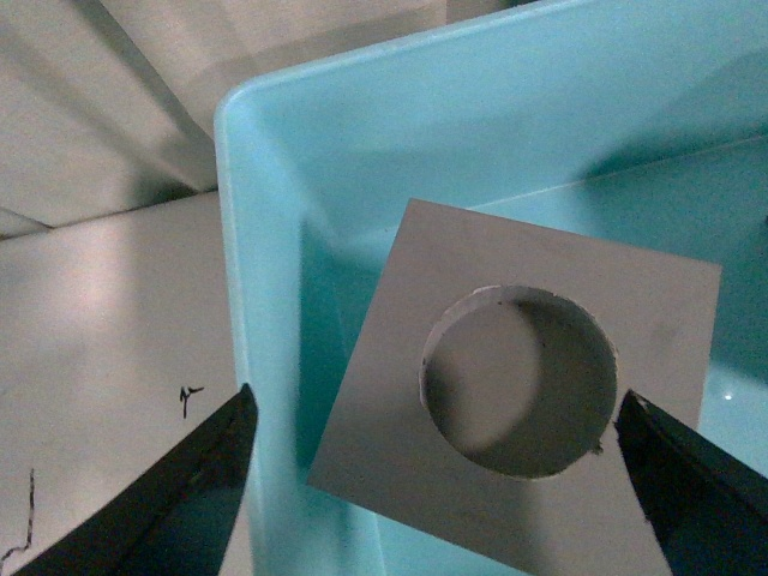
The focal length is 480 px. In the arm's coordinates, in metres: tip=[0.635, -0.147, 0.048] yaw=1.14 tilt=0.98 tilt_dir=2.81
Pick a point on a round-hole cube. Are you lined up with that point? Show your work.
Round-hole cube: pixel (516, 397)
Where the gripper would land if it went straight down: (429, 421)
Offset right in the picture ≈ 0.023 m
Offset up in the picture ≈ 0.006 m
Picture right, in the arm's axes = (cos(yaw), sin(yaw)) = (cos(1.14), sin(1.14)) = (0.418, 0.909)
Picture up, in the arm's axes = (-sin(yaw), cos(yaw)) = (-0.909, 0.418)
Move = offset right × picture right + offset up × picture up = 0.023 × (0.418, 0.909) + 0.006 × (-0.909, 0.418) = (0.004, 0.023) m
New position = tip + move = (0.635, -0.147) + (0.004, 0.023) = (0.639, -0.124) m
Length of the move = √(0.004² + 0.023²) = 0.023 m
Lined up (within 0.02 m)? 0.023 ≥ 0.02, so no
